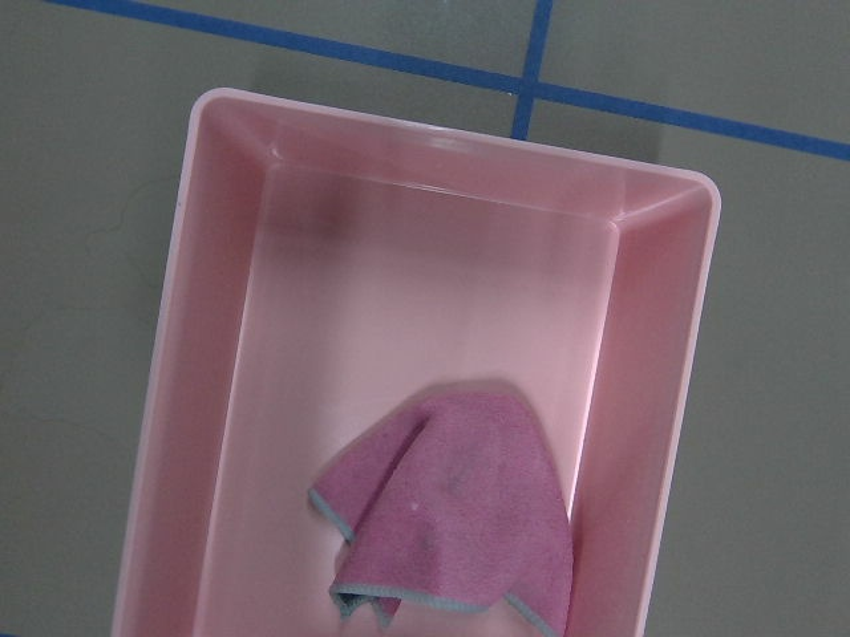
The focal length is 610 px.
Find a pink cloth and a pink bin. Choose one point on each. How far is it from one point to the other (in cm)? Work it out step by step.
Pink cloth: at (450, 511), depth: about 35.7 cm
Pink bin: at (227, 333), depth: about 35.4 cm
Gap in the image plane: about 16.5 cm
Depth gap = 35.7 - 35.4 = 0.3 cm
Total distance = sqrt(gap in the image plane^2 + depth gap^2) = sqrt(16.5^2 + 0.3^2) = 16.5 cm
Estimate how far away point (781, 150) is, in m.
0.384
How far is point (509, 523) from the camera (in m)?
0.360
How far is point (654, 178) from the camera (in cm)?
28.8
